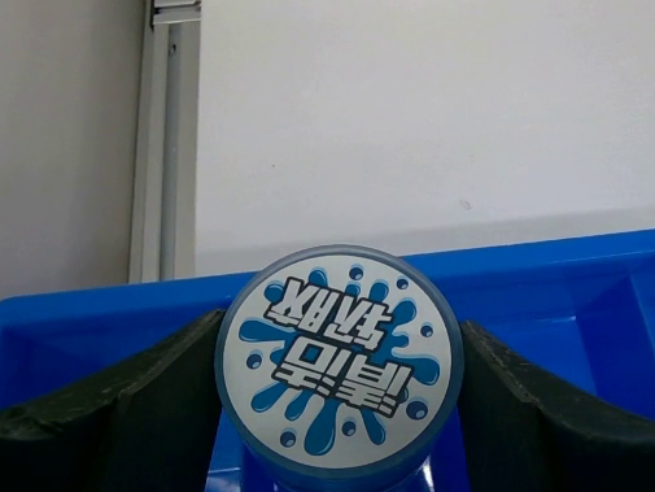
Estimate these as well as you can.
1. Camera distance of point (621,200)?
11.2 in.
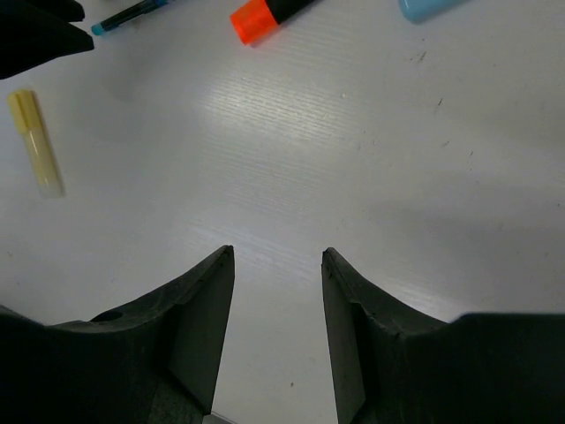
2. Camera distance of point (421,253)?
11.1 in.
